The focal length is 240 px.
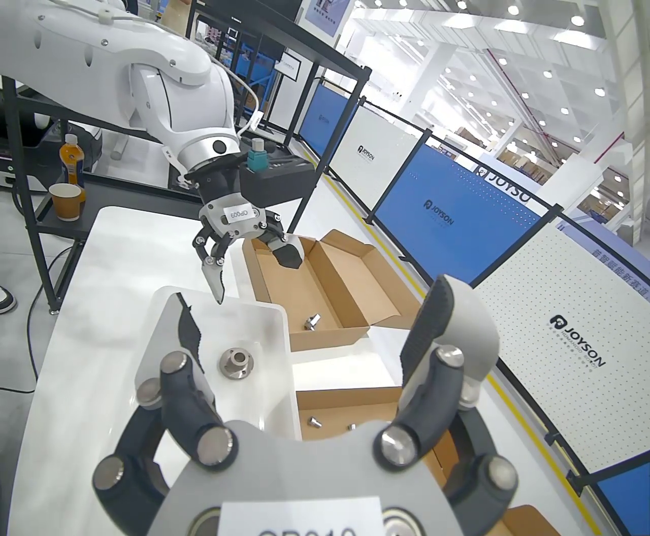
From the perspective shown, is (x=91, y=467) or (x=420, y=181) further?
(x=420, y=181)

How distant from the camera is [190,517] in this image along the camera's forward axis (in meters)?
0.045

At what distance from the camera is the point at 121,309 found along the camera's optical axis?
37.0cm

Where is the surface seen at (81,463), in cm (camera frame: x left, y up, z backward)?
(25.4, -21.3, -23.4)

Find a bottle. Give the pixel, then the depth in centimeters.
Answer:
[72, 163], 71.9 centimeters

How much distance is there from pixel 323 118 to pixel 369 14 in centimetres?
288.7

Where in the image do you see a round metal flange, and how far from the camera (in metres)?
(235, 361), 0.383 metres

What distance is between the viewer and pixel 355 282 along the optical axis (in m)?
0.642

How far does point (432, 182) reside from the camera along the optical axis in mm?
2078

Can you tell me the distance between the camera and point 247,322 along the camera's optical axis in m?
0.429

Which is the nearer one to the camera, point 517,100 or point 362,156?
point 362,156

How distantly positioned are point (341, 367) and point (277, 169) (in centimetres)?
40.8

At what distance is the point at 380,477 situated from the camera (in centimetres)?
5.1

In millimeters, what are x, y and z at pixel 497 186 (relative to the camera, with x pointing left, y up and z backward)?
(-1308, 569, -1709)

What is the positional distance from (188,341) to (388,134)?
291.1 cm

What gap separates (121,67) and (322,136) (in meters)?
3.414

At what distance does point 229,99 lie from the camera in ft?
0.915

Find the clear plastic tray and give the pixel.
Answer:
(264, 324)

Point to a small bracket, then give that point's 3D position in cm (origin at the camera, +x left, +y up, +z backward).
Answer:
(310, 322), at (1.8, -12.3, -51.0)

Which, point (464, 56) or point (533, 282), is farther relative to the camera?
point (464, 56)

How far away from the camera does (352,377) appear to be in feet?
1.568
